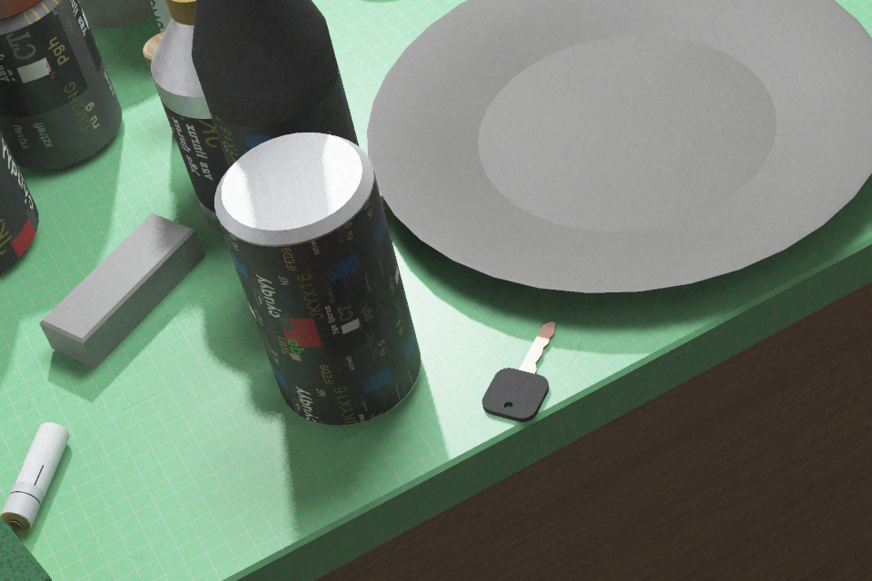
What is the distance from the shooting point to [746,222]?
0.72m

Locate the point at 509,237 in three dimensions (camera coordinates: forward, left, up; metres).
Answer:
(0.738, -0.035, 0.025)

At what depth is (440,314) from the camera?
72.6 centimetres

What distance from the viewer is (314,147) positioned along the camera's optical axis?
2.077 feet

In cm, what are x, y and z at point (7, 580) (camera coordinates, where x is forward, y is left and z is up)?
(61.8, 17.1, -11.6)

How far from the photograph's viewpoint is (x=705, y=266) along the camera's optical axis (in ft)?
2.28

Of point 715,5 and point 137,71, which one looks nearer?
point 715,5

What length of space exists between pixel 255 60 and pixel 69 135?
0.23 metres

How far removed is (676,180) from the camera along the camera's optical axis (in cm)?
75.7

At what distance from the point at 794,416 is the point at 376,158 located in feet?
3.80

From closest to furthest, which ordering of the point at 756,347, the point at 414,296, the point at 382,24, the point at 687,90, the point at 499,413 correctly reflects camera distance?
the point at 499,413
the point at 414,296
the point at 687,90
the point at 382,24
the point at 756,347

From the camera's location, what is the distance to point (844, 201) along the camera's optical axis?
27.80 inches

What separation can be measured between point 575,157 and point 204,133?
0.611 feet

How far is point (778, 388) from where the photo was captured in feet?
6.09

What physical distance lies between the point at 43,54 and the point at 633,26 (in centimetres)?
31.5

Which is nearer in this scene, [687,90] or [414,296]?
[414,296]

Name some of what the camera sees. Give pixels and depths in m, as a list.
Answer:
- battery (34, 477): 0.679 m
- block (123, 290): 0.741 m

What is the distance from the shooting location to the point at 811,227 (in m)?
0.70
